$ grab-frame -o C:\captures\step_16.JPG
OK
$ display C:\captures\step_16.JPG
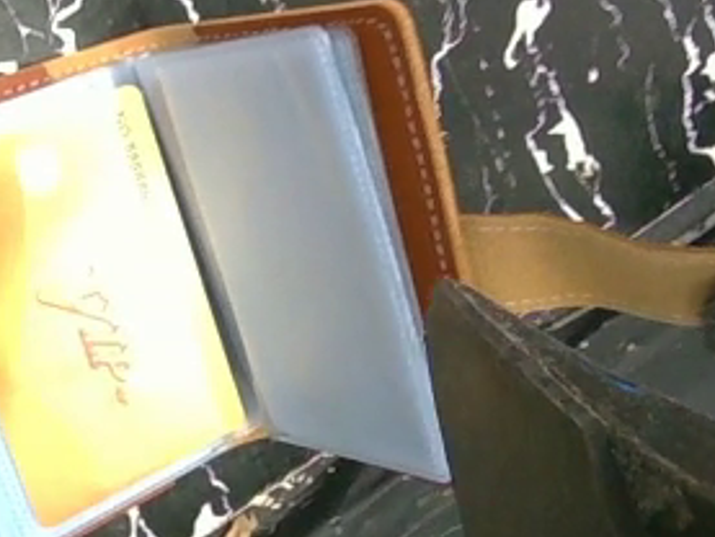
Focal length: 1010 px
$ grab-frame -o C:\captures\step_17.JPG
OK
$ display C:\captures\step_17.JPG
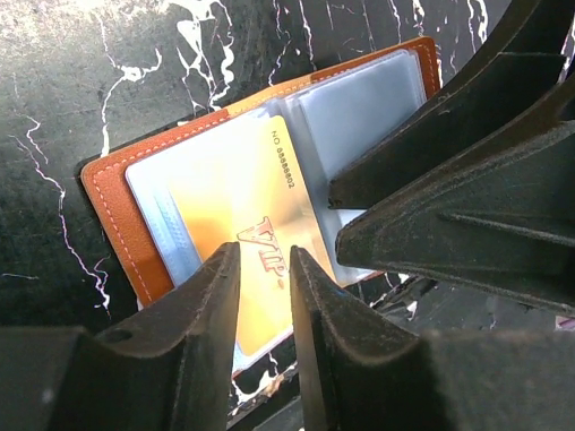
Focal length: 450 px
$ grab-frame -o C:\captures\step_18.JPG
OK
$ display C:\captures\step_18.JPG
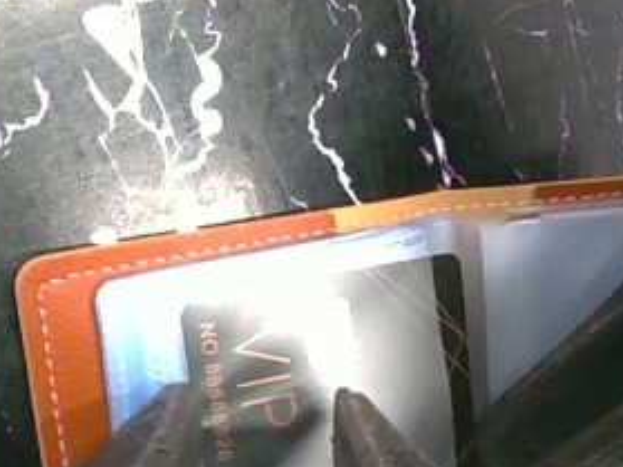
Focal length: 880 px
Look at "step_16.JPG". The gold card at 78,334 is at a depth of 21.8 cm.
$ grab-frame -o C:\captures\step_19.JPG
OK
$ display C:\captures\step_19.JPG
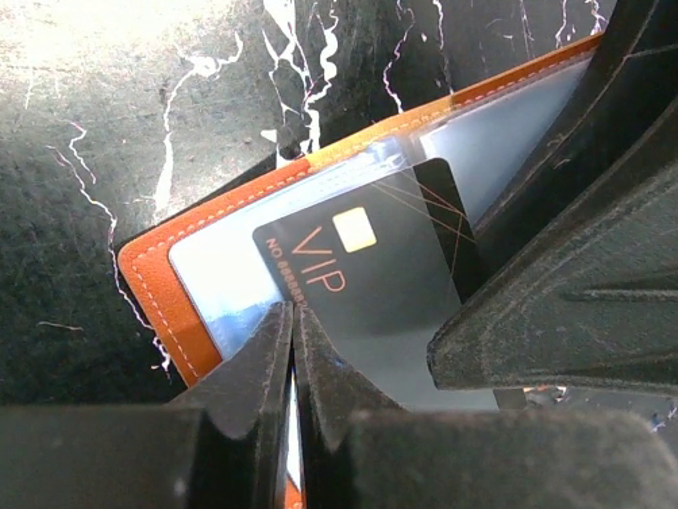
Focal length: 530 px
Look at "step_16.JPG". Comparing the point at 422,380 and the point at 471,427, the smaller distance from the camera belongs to the point at 471,427.
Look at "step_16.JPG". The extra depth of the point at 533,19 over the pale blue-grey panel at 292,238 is 8.4 cm.
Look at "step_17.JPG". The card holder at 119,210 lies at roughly 14.7 cm from the camera.
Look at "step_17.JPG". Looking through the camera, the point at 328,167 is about 18.7 cm away.
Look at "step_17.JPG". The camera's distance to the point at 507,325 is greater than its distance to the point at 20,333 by 31.5 cm.
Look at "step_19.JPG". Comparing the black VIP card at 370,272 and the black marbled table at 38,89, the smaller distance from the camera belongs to the black marbled table.
